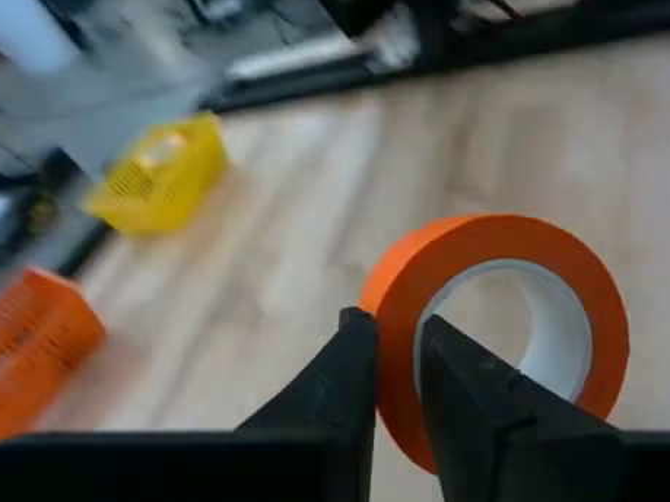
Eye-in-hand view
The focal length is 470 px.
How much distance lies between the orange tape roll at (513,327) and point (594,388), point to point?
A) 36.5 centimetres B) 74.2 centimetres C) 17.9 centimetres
C) 17.9 centimetres
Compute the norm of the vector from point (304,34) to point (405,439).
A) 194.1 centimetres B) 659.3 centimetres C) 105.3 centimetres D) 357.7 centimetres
D) 357.7 centimetres
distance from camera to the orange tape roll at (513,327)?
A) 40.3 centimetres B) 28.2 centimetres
B) 28.2 centimetres
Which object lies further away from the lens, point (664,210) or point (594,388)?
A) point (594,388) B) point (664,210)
B) point (664,210)
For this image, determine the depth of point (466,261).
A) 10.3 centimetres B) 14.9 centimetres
A) 10.3 centimetres
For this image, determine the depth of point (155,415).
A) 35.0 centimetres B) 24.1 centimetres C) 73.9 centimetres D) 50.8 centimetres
A) 35.0 centimetres
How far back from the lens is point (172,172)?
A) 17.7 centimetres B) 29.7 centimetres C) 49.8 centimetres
C) 49.8 centimetres
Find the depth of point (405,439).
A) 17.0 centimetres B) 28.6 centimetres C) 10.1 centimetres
C) 10.1 centimetres
